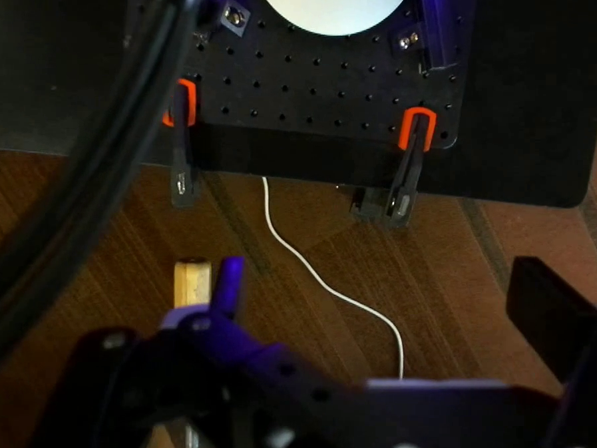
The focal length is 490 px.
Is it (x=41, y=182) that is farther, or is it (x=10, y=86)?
(x=41, y=182)

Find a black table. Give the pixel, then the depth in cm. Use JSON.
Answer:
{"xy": [538, 98], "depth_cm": 47.7}

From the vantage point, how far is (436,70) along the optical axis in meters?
0.451

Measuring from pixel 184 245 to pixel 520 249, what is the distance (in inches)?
39.28

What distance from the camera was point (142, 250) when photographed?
1.315 meters

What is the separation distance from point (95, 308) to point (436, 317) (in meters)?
0.988

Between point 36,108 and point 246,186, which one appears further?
point 246,186

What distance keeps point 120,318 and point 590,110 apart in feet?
3.954

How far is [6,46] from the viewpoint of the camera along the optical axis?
0.422 metres

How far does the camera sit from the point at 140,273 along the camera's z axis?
1322mm

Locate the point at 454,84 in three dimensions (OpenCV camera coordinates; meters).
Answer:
(0.144, -0.129, 0.455)

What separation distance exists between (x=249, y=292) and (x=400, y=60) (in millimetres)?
1026

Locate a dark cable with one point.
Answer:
[74,199]

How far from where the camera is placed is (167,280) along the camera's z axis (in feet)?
4.391

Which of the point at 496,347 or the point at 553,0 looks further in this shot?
the point at 496,347

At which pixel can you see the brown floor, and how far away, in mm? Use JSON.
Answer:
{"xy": [438, 297], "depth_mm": 1482}

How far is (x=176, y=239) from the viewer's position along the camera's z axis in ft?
4.348

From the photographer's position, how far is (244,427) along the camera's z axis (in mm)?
101

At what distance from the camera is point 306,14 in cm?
41.2

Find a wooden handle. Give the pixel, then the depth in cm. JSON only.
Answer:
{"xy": [194, 283], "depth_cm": 47.6}

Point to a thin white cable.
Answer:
(319, 279)

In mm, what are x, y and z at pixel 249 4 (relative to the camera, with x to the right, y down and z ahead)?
(-43, -192, 424)

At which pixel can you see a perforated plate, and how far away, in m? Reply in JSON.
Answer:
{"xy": [313, 105], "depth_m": 0.442}
